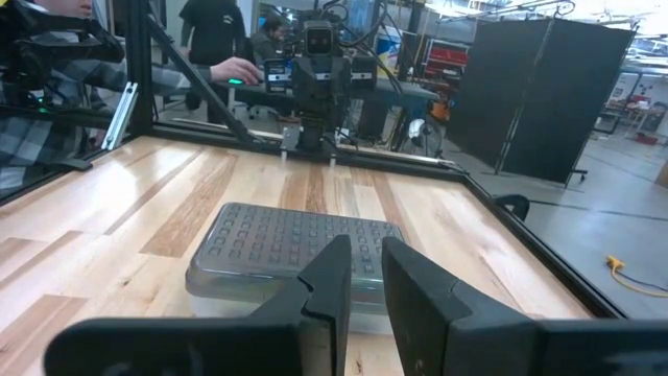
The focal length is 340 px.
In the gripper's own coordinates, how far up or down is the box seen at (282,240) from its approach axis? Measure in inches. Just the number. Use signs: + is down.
4.1
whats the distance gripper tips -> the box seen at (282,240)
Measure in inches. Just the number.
9.0
